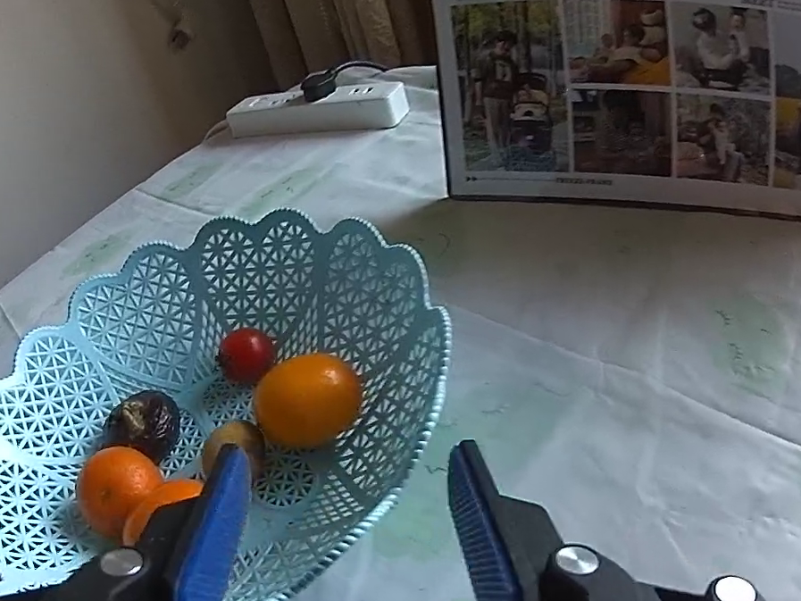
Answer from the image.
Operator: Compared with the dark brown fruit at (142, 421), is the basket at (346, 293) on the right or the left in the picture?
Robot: Right
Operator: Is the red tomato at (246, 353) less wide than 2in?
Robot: Yes
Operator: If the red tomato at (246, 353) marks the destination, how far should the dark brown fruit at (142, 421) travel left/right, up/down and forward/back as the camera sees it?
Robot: 1.7in to the right, 1.2in up, 0.9in forward
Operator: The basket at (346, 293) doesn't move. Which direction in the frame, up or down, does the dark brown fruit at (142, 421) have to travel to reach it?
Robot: Up
